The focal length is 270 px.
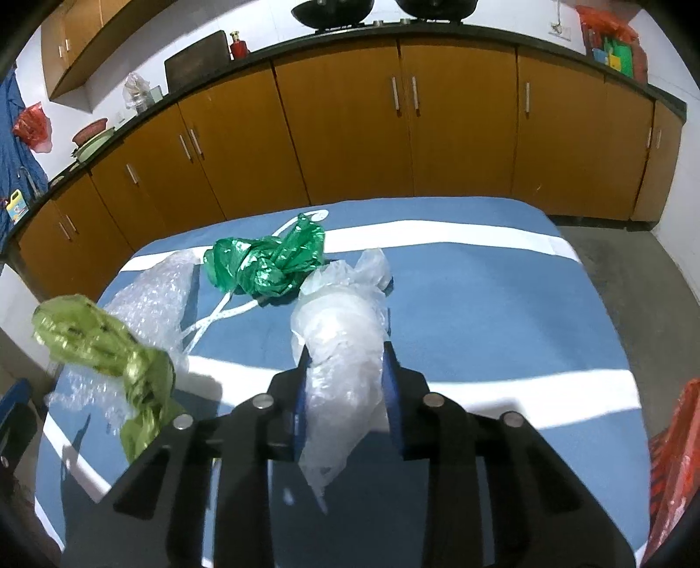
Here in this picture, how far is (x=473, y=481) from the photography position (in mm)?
44

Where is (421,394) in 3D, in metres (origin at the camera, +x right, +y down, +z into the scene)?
(0.024, 0.036, 0.082)

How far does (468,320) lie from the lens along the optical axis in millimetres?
150

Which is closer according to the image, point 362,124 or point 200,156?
point 362,124

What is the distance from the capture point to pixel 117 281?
27.5cm

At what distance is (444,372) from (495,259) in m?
0.097

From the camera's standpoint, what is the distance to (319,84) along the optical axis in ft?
2.086

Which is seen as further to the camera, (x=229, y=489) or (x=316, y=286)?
(x=316, y=286)

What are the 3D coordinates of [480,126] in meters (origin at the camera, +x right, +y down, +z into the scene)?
(0.418, -0.503, 0.666)

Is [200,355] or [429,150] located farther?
[429,150]

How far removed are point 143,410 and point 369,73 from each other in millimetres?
861

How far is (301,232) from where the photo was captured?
0.573 ft

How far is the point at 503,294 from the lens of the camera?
0.513 feet

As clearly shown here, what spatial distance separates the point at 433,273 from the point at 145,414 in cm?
19.6

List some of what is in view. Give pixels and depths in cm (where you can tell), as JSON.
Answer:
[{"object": "dark green bag", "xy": [267, 262], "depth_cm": 17.6}, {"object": "orange-red basket", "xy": [674, 437]}, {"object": "table", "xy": [481, 297], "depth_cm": 15.8}, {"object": "white crumpled plastic bag", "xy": [341, 350], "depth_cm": 11.0}]

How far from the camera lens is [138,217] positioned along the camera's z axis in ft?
3.379

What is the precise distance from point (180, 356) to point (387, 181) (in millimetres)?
845

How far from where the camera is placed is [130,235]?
1.124 meters
